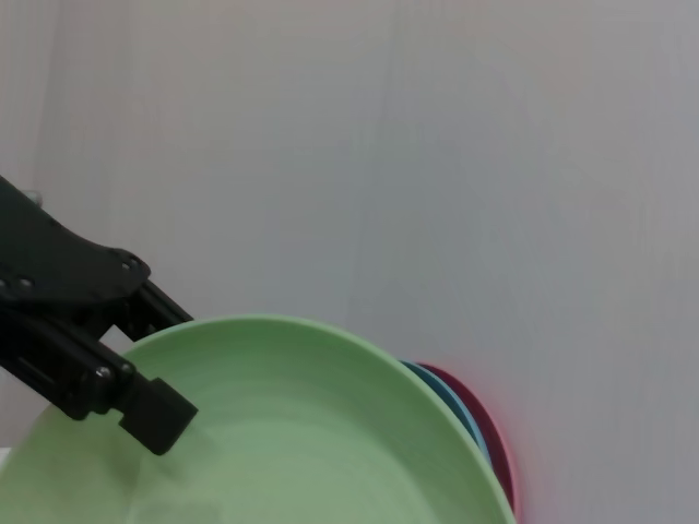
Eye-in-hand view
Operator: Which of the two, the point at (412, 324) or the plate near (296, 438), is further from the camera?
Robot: The point at (412, 324)
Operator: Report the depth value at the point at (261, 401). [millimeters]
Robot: Roughly 278mm
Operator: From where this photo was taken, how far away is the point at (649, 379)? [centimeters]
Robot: Roughly 44.3cm
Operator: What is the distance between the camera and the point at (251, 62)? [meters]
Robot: Roughly 0.626m
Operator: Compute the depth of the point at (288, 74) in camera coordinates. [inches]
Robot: Roughly 23.9in
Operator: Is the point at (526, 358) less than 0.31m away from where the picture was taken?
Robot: Nope
